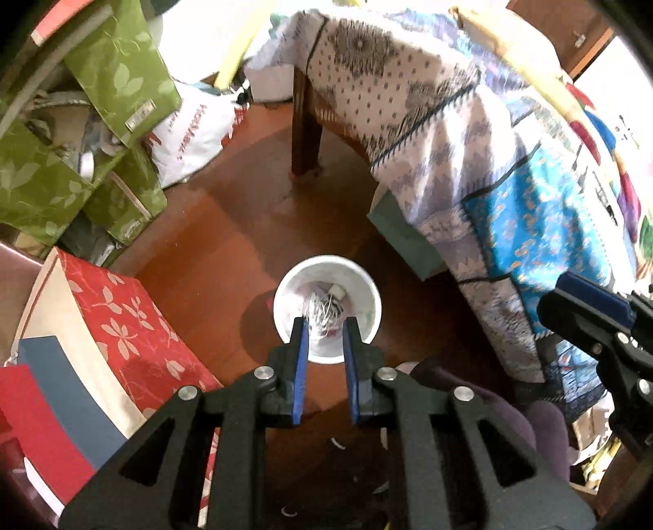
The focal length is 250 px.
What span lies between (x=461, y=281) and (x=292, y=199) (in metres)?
0.498

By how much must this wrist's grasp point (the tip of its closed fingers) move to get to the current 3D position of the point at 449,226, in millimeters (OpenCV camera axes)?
(165, -84, 176)

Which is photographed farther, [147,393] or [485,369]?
[485,369]

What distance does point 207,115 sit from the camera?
54.8cm

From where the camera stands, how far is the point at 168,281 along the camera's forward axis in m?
0.581

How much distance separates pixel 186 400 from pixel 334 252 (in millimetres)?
610

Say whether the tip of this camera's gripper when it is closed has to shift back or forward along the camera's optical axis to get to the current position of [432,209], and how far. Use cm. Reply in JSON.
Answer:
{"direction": "forward", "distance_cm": 17.7}

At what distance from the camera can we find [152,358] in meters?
0.355

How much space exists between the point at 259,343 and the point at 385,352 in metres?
0.324

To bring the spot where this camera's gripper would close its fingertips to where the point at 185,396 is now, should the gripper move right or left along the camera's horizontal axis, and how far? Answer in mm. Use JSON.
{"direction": "left", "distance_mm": 45}

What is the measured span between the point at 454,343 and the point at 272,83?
79.6cm

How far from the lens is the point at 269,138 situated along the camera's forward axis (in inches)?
28.71

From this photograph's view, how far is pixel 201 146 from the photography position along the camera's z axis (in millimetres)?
604

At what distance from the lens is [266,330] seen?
0.591 meters

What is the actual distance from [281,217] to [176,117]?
1.385 feet

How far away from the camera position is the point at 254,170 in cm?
69.3

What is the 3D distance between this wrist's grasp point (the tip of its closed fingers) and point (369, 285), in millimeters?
324

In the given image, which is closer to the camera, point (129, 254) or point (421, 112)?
point (421, 112)

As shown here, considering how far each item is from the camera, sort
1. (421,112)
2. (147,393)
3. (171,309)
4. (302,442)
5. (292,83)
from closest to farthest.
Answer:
(421,112)
(147,393)
(292,83)
(302,442)
(171,309)

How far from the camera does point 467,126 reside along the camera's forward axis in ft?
0.734

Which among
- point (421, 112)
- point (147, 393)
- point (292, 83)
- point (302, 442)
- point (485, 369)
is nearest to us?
point (421, 112)

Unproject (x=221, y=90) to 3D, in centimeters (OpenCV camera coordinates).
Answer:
(-39.7, -65.5, 72.0)

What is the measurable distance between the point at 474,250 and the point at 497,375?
0.627 meters

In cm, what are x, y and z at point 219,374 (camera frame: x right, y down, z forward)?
(-27.0, 27.9, 54.5)

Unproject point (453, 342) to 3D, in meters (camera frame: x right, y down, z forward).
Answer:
(0.371, 0.232, 0.644)

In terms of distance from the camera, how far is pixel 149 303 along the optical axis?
0.512 m

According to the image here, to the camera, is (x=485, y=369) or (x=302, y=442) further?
(x=485, y=369)
